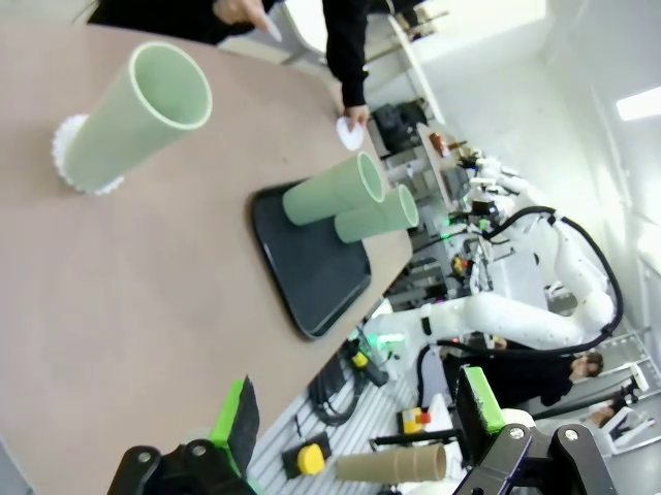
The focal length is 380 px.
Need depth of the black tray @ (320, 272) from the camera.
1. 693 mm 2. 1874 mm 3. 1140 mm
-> 1
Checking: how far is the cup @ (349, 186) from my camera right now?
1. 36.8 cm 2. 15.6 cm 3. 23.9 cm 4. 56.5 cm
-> 4
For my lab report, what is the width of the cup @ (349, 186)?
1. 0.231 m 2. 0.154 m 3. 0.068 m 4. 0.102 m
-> 3
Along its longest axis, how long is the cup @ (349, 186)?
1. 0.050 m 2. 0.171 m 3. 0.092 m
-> 2
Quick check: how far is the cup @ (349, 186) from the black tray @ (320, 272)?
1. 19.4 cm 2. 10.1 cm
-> 1
